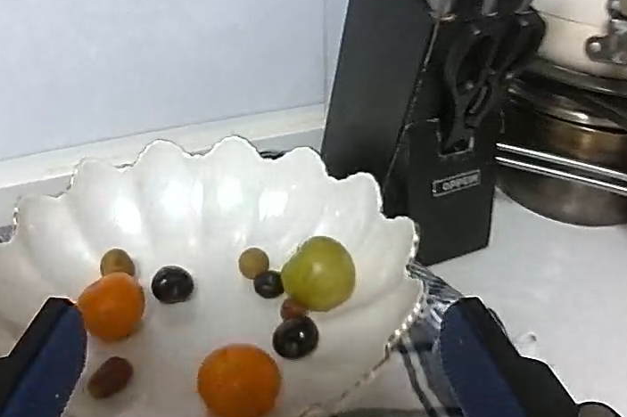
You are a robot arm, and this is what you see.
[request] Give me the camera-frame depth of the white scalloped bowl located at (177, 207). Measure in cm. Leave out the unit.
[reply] 44
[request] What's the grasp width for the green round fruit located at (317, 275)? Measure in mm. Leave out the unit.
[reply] 45
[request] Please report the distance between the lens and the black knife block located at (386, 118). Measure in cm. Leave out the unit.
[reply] 38
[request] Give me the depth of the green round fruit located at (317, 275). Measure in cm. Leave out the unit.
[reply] 34
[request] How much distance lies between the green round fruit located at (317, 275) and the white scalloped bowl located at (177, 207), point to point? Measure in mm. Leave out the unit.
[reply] 144
